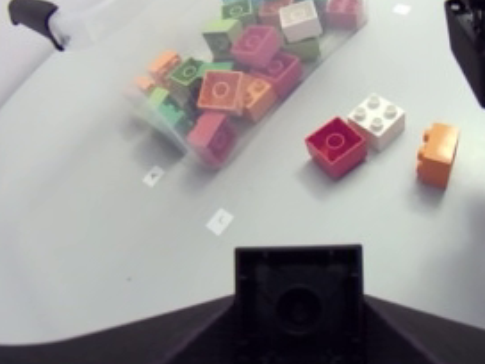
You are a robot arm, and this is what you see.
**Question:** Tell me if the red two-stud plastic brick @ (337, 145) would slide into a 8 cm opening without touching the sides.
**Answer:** yes

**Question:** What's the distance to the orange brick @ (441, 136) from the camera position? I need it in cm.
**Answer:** 25.5 cm

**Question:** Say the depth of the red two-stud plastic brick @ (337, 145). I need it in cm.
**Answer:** 29.0 cm

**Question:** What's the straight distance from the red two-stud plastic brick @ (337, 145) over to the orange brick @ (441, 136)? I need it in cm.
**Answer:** 7.5 cm

